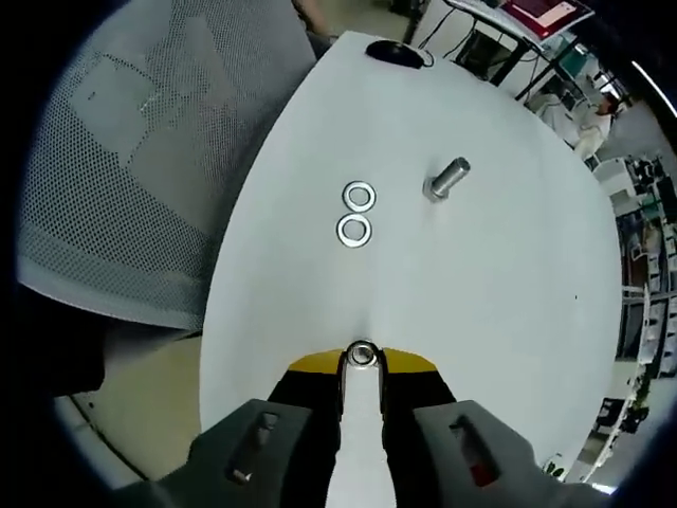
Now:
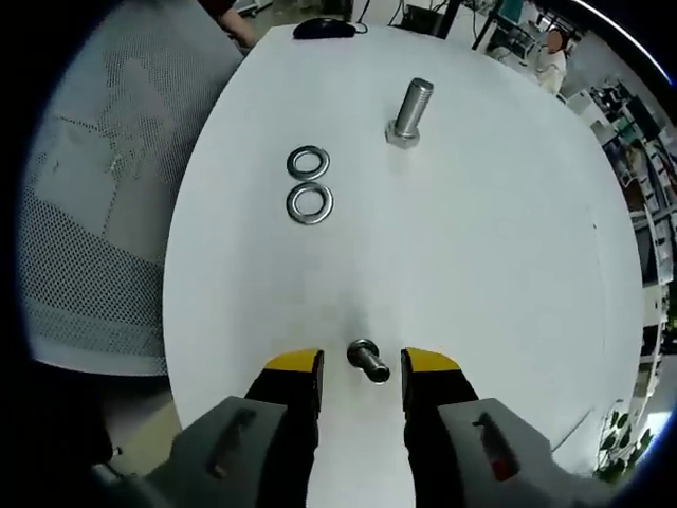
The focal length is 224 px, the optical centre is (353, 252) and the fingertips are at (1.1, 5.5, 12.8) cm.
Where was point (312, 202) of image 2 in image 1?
[356, 230]
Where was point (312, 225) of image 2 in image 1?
[351, 249]
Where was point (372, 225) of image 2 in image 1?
[394, 260]
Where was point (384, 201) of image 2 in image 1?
[407, 244]
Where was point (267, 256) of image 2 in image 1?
[312, 262]
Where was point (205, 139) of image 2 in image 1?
[273, 140]
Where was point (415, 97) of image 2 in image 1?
[453, 171]
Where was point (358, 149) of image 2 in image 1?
[399, 195]
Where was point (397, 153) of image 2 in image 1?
[428, 207]
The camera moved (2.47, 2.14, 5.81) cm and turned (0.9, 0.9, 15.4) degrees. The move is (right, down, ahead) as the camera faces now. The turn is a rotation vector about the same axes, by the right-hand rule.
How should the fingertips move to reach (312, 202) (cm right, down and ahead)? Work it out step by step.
Same point in image 1: (356, 230)
Lens distortion: small
With the camera's turn undone = (356, 230) rotated by (-0.9, -0.9, -15.4) degrees = (347, 234)
Shift in x = 347 - 312 = 35 px
Pixels from centre = 347 - 353 = -6 px
Depth = (focal length × move right - pixels from centre × move ahead) / shift = (224 × 2.47 - (-6) × 5.81) / 35 = (553.28 - (-34.86)) / 35 = 588.14 / 35 = 16.8 cm
Right of the camera ≈ -3.1 cm
Down from the camera ≈ -3.9 cm
From the fingertips = (right, down, depth) - fingertips = (-3.1, -3.9, 16.8) - (1.1, 5.5, 12.8) = (-4.2, -9.4, 4.0) cm
If I closed now, would that point be between the fingertips? no
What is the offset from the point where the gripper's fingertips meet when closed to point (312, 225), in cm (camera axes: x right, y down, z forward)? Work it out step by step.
Same point in image 1: (351, 249)
Lens distortion: small
With the camera's turn undone = (351, 249) rotated by (-0.9, -0.9, -15.4) degrees = (347, 254)
Shift in x = 347 - 312 = 35 px
Pixels from centre = 347 - 353 = -6 px
Depth = (focal length × move right - pixels from centre × move ahead) / shift = (224 × 2.47 - (-6) × 5.81) / 35 = (553.28 - (-34.86)) / 35 = 588.14 / 35 = 16.8 cm
Right of the camera = (x - centre x) × depth / focal length = (312 - 353) × 16.8 / 224 = -3.1 cm
Down from the camera = (y - centre y) × depth / focal length = (225 - 252) × 16.8 / 224 = -2.0 cm
From the fingertips = (right, down, depth) - fingertips = (-3.1, -2.0, 16.8) - (1.1, 5.5, 12.8) = (-4.2, -7.5, 4.0) cm
If I closed now, would that point be between the fingertips? no
